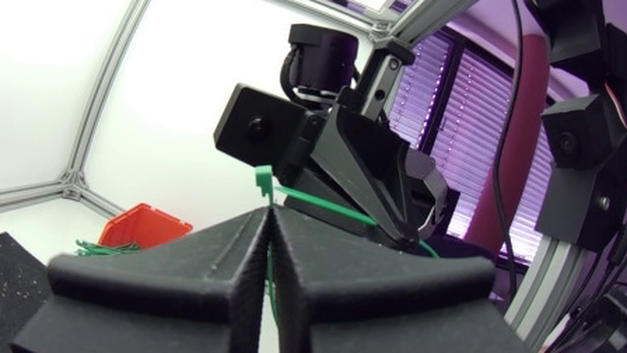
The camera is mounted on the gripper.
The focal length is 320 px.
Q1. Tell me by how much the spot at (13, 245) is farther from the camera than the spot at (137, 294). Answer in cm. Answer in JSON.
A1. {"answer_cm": 34.7}

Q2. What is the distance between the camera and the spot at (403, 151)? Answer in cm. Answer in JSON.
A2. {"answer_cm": 17.0}

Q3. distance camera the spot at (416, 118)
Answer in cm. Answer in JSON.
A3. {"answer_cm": 256.4}

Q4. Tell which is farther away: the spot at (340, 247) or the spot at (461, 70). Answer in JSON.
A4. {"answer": "spot at (461, 70)"}

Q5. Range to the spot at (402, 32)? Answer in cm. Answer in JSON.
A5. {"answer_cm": 72.0}

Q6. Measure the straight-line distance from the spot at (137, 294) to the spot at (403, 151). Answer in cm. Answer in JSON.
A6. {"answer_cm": 15.5}

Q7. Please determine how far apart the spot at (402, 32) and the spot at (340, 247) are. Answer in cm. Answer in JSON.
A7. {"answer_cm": 78.3}

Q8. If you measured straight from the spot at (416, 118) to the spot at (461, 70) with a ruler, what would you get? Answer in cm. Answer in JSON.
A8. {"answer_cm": 67.0}

